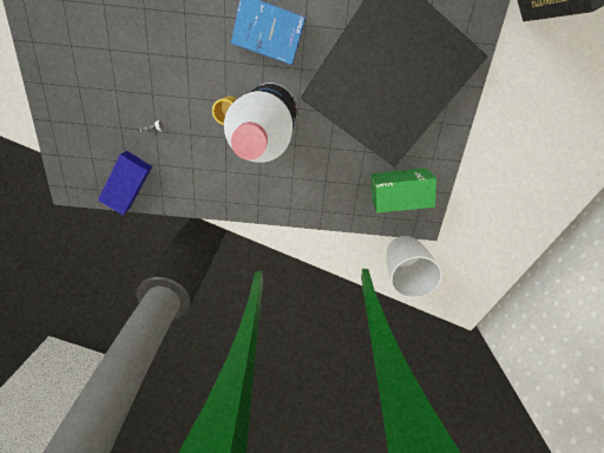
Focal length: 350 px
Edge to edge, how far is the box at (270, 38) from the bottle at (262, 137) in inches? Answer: 1.1
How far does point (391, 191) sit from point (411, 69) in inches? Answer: 5.8
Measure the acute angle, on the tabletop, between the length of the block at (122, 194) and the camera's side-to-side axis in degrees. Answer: 54
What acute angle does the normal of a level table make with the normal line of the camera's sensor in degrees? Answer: 27
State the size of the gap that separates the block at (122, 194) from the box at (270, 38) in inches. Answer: 8.0
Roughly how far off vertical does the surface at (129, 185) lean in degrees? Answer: 89
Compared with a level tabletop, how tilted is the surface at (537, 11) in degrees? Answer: 90
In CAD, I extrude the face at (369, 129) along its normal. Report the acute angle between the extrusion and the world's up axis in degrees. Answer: 0
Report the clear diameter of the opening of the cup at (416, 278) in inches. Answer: 2.6
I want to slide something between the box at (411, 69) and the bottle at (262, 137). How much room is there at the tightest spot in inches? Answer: 0.3
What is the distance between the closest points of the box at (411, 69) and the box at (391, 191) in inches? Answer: 0.5
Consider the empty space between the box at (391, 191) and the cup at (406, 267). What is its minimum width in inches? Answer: 2.3
